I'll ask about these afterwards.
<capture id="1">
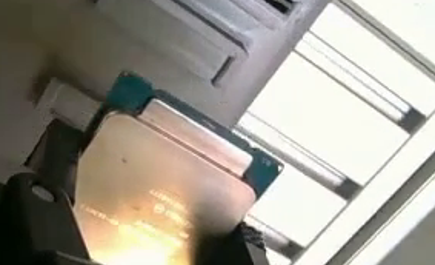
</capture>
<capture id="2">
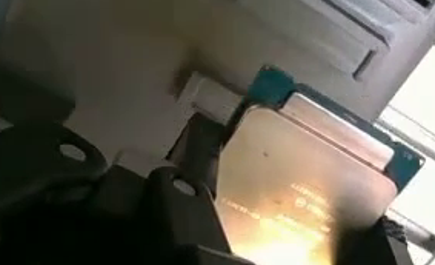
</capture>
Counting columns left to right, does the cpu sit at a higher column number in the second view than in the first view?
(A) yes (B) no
A

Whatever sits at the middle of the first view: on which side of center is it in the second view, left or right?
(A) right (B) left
A

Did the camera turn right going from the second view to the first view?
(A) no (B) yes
B

